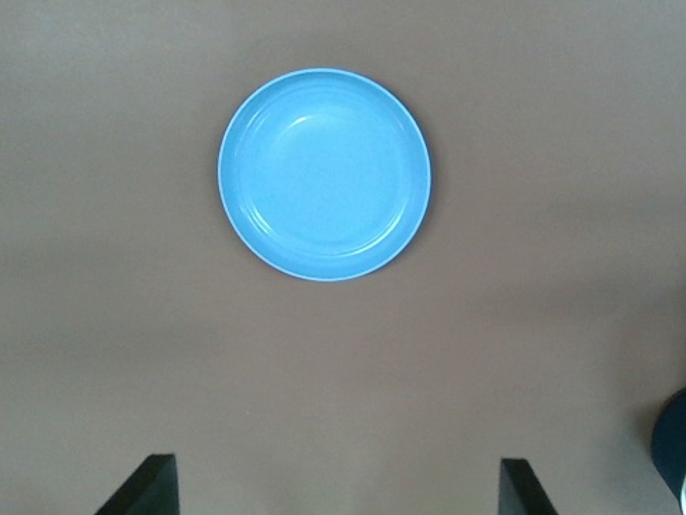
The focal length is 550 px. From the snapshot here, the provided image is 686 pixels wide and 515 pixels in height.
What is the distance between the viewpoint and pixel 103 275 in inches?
22.91

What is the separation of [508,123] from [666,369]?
12.58 inches

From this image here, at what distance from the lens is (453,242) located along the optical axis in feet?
1.779

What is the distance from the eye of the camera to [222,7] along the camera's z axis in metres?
0.498

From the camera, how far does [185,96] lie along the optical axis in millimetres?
524

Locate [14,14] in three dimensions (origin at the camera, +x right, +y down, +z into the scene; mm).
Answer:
(-294, -218, 515)

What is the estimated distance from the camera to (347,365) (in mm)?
590

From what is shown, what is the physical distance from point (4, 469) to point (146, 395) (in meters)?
0.210

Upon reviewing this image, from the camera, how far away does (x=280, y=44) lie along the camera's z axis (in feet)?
1.651

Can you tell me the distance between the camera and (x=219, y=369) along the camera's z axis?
0.603m

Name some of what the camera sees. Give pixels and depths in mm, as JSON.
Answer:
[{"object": "sky blue plate", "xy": [323, 176], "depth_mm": 528}]

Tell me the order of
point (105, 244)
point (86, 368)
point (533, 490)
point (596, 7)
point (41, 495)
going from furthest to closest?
point (41, 495), point (86, 368), point (105, 244), point (596, 7), point (533, 490)

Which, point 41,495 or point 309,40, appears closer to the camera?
point 309,40

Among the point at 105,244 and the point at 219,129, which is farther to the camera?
the point at 105,244

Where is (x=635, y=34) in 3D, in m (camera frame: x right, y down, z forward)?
(0.261, -0.199, 0.474)

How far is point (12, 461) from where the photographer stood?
660 millimetres

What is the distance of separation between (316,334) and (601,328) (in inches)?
11.86

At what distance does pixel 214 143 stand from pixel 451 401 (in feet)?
1.198
